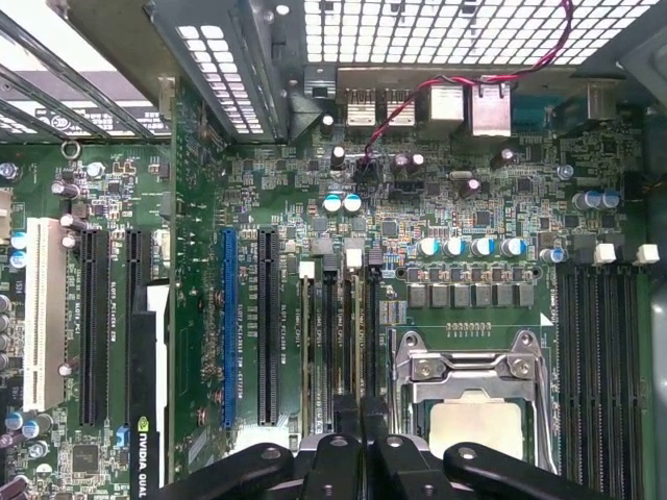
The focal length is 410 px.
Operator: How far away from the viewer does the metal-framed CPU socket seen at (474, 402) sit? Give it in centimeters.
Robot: 19.1 cm
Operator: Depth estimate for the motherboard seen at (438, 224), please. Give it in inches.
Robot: 7.9 in
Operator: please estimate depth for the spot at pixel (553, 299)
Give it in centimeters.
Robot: 20.0 cm
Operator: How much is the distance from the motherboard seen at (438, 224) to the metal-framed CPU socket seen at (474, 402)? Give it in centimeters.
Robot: 8.5 cm
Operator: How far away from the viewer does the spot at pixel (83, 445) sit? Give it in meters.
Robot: 0.192 m
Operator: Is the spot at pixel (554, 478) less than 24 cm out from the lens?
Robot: yep
